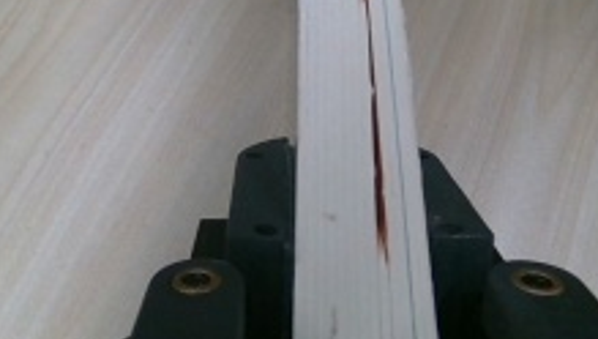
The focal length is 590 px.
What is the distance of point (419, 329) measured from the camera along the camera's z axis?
0.233 ft

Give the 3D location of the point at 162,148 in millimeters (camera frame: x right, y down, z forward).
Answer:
(-50, -7, 214)

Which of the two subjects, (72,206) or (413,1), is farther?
(413,1)

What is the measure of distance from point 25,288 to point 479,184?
0.519ft

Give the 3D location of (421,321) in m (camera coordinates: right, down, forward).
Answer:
(0.015, 0.018, 0.072)

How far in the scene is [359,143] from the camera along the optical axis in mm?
86

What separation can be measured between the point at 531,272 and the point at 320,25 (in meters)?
0.050

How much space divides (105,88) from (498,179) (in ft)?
0.491

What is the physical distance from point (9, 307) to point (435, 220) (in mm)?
156

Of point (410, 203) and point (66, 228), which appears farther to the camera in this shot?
point (66, 228)

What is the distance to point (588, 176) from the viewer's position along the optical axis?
216 millimetres

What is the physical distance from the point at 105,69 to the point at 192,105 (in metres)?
0.038

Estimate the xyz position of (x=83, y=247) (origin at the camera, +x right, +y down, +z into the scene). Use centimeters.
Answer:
(-7.3, 2.6, 19.7)

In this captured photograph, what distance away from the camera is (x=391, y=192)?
8.2 cm

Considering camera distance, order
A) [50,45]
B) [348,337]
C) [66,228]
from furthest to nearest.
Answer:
[50,45] → [66,228] → [348,337]

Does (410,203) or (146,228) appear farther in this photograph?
(146,228)

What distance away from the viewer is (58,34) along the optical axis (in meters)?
0.234

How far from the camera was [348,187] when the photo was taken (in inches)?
3.23

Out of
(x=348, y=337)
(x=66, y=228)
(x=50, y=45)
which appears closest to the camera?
(x=348, y=337)

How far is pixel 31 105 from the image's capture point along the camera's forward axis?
220 millimetres

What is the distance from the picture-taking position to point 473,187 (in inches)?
8.34

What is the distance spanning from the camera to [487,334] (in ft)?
0.246

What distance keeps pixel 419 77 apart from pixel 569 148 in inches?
2.40
